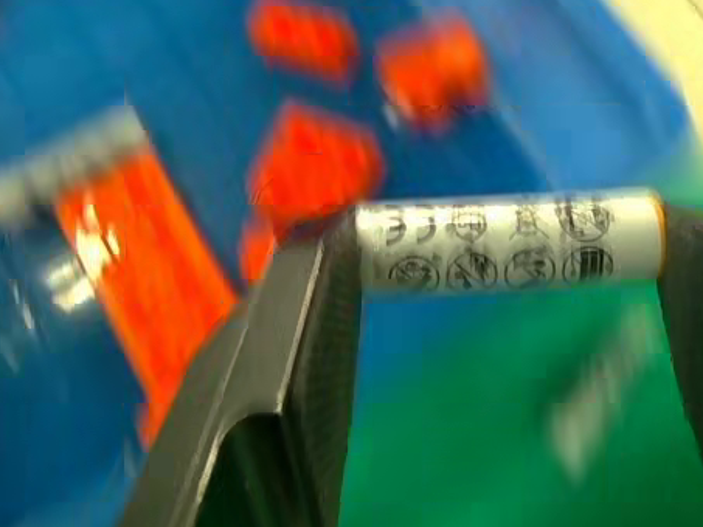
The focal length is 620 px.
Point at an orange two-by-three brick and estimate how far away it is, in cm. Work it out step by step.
Pixel: (162, 287)
Endpoints: (106, 311), (218, 267)
Apparent span = sqrt((218 - 106)^2 + (311 - 267)^2) = 120 px
True span ≈ 3.5 cm
Depth = focal length * true span / apparent span = 620 * 3.5 / 120 = 18.1 cm
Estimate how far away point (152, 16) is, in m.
0.219
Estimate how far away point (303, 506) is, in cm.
6.4
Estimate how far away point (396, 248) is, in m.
0.095
